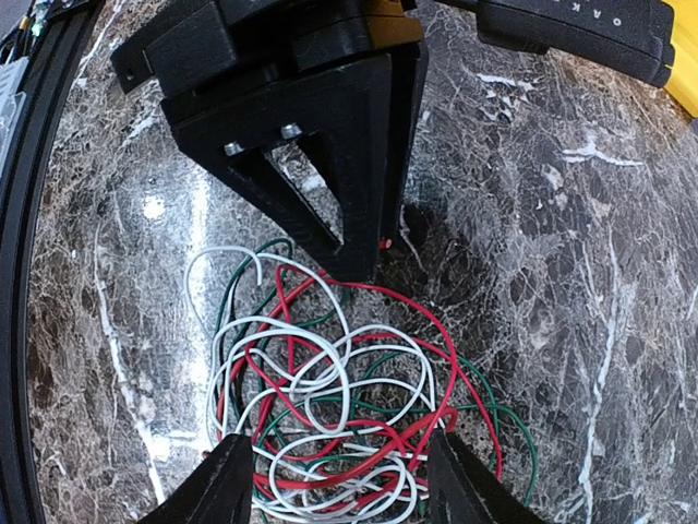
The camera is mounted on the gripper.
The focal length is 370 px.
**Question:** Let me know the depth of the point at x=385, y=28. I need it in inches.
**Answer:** around 3.3 inches

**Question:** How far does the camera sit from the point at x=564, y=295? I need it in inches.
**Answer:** around 6.8 inches

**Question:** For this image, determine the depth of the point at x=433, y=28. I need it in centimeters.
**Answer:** around 21.6 centimeters

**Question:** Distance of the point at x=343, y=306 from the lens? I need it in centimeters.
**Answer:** around 17.6 centimeters

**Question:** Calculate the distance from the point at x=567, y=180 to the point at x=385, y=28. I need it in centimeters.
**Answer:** around 16.0 centimeters

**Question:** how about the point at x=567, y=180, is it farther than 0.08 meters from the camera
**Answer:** yes

